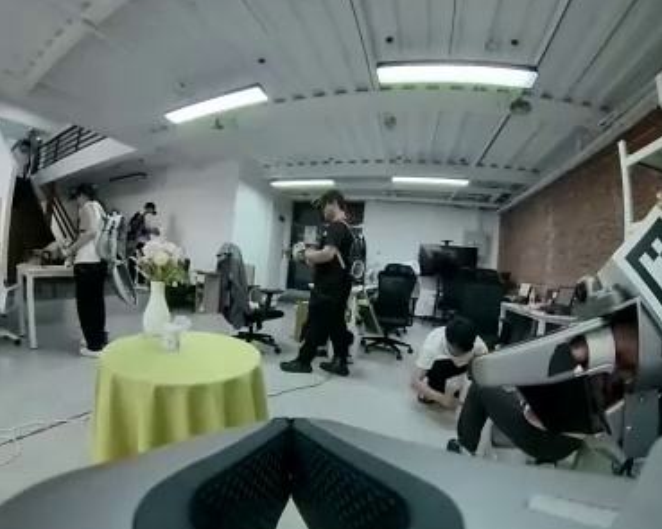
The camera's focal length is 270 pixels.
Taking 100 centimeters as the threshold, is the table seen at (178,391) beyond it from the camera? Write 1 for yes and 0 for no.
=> 0
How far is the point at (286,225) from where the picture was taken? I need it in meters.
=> Approx. 5.653 meters
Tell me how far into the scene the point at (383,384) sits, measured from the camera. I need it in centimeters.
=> Approx. 224.4 centimeters
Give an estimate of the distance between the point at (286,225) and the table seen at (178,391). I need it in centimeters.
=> Approx. 529.1 centimeters
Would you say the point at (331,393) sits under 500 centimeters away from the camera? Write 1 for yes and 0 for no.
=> 1
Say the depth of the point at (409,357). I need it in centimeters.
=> Approx. 312.2 centimeters
